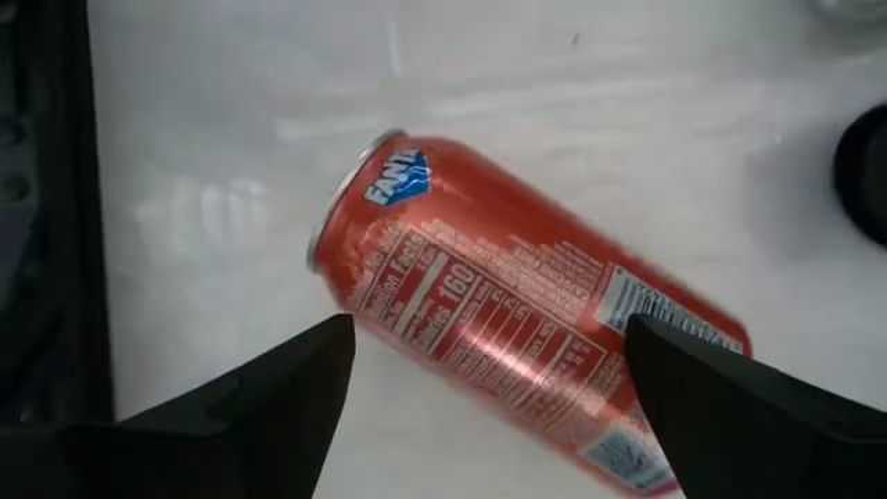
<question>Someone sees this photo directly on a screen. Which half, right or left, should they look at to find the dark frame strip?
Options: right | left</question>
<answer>left</answer>
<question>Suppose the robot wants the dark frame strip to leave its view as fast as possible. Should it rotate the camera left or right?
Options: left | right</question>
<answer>right</answer>
